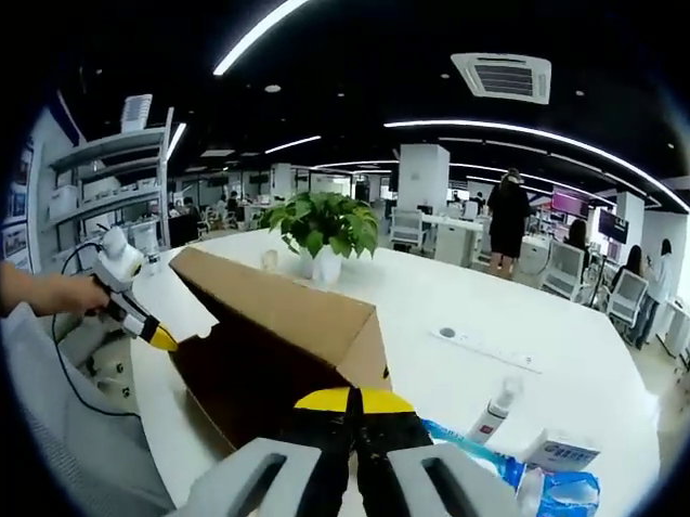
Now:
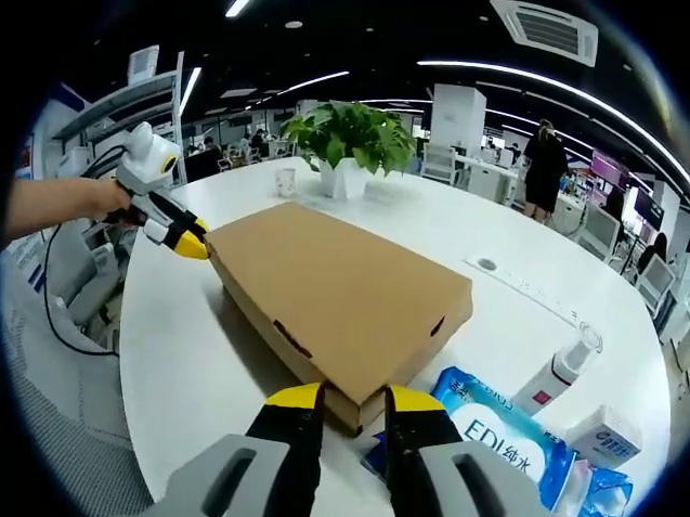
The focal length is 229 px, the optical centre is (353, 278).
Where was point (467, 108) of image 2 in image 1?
[431, 166]
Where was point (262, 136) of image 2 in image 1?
[238, 199]
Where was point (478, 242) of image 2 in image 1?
[442, 311]
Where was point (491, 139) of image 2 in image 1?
[456, 192]
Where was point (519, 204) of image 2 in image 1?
[486, 255]
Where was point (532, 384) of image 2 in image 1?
[478, 421]
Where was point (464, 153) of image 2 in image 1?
[430, 211]
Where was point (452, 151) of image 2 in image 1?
[419, 212]
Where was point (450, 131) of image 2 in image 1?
[416, 190]
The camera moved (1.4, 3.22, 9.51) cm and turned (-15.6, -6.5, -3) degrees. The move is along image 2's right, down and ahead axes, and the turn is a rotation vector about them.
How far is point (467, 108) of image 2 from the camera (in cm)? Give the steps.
Same point in image 1: (431, 166)
Lens distortion: too large to triangulate
Estimated depth ≈ 363.2 cm
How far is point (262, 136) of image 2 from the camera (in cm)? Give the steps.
Same point in image 1: (238, 199)
Lens distortion: too large to triangulate
Estimated depth ≈ 503.5 cm
